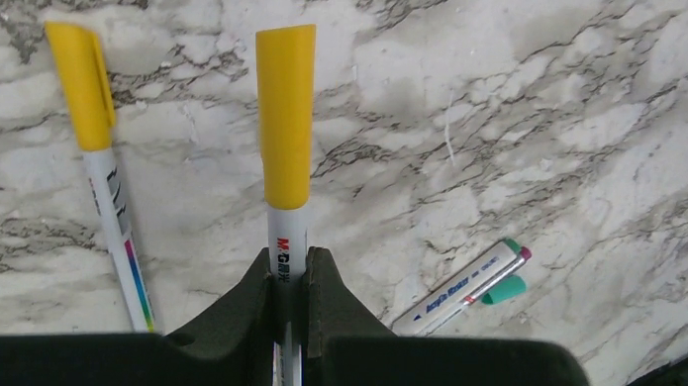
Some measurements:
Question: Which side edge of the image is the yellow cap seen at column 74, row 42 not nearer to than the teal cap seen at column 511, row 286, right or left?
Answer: right

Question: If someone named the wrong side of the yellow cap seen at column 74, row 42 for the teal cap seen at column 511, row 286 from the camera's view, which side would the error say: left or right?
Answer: left

